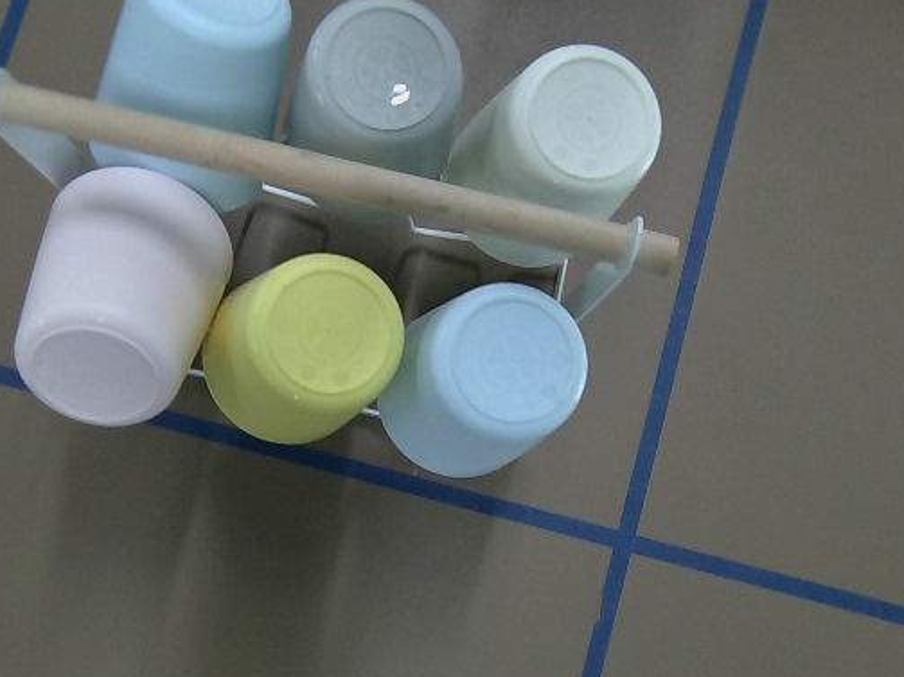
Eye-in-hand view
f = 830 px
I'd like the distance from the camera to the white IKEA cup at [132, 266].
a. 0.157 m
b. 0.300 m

b. 0.300 m

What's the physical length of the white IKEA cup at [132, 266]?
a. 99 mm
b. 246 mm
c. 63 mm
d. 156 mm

a. 99 mm

